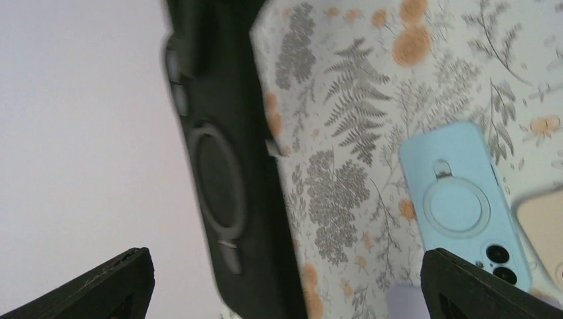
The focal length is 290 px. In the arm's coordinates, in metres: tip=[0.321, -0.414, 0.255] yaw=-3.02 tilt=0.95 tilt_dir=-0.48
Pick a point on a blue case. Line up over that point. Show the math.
Blue case: at (466, 220)
Spot straight below the gripper: (492, 203)
Gap right in the image ≈ -0.020 m
Gap up in the image ≈ -0.017 m
Image right, in the arm's axes = (cos(yaw), sin(yaw)) = (cos(-3.02), sin(-3.02)) = (-0.993, -0.121)
Image up, in the arm's axes = (-sin(yaw), cos(yaw)) = (0.121, -0.993)
Move = gap right × image right + gap up × image up = -0.020 × (-0.993, -0.121) + (-0.017) × (0.121, -0.993) = (0.018, 0.019) m
New position = tip + move = (0.321, -0.414) + (0.018, 0.019) = (0.339, -0.395) m
Length of the move = √(0.018² + 0.019²) = 0.026 m
Lined up to begin with (within 0.02 m)? 0.026 ≥ 0.02, so no
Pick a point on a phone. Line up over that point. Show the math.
Phone: at (540, 211)
Spot straight below the gripper: (492, 203)
Gap right in the image ≈ 0.030 m
Gap up in the image ≈ -0.004 m
Image right, in the arm's axes = (cos(yaw), sin(yaw)) = (cos(-3.02), sin(-3.02)) = (-0.993, -0.121)
Image up, in the arm's axes = (-sin(yaw), cos(yaw)) = (0.121, -0.993)
Move = gap right × image right + gap up × image up = 0.030 × (-0.993, -0.121) + (-0.004) × (0.121, -0.993) = (-0.030, 0.000) m
New position = tip + move = (0.321, -0.414) + (-0.030, 0.000) = (0.291, -0.414) m
Length of the move = √((-0.030)² + 0.000²) = 0.030 m
Lined up to begin with (within 0.02 m)? 0.030 ≥ 0.02, so no
